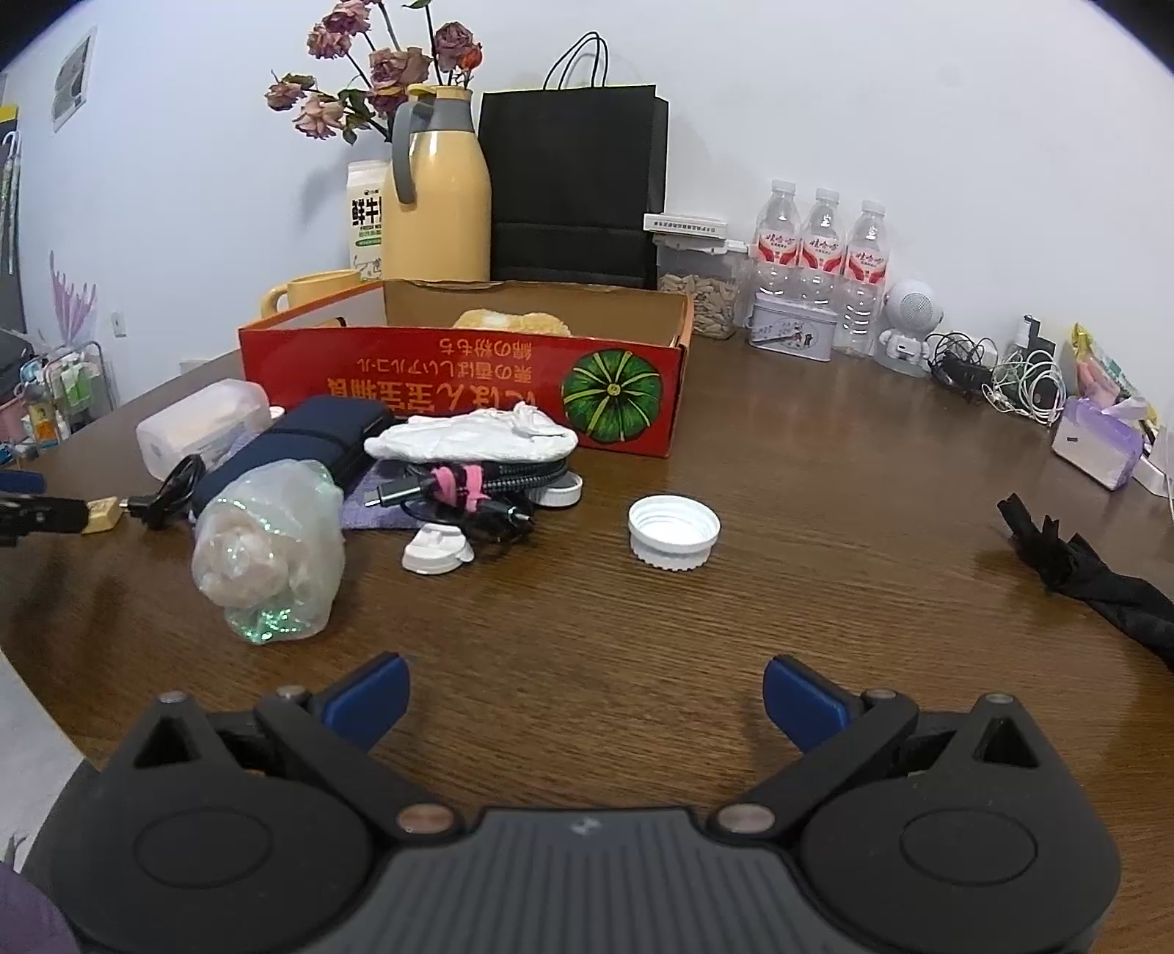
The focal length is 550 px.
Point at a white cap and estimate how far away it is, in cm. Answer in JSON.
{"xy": [673, 530], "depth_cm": 23.5}
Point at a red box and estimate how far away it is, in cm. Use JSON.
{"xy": [470, 381], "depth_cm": 32.2}
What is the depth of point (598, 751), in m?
0.159
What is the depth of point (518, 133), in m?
0.582
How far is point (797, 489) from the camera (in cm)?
31.2
